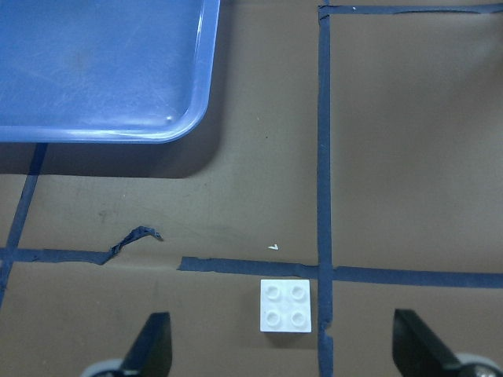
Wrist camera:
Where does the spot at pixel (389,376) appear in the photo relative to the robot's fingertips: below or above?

below

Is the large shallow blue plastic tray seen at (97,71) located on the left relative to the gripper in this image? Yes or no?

yes

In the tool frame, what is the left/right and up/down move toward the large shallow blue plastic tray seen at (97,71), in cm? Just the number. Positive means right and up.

-15.5, 14.5

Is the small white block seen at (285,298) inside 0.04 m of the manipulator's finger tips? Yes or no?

no

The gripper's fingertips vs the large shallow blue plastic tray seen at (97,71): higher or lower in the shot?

lower

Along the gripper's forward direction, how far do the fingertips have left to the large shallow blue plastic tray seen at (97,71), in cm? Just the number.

19.1

